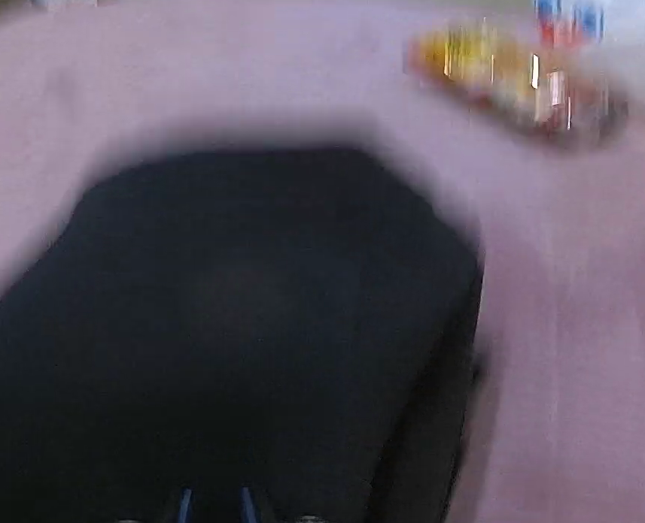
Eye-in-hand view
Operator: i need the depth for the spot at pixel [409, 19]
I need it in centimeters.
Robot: The spot at pixel [409, 19] sits about 98.6 centimeters away.
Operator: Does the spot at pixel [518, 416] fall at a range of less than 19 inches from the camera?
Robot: yes
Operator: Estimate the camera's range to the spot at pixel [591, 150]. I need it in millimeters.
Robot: 576 millimeters, roughly.
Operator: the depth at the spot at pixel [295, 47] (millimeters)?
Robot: Depth: 799 millimeters.
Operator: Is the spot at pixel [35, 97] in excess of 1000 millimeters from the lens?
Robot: no
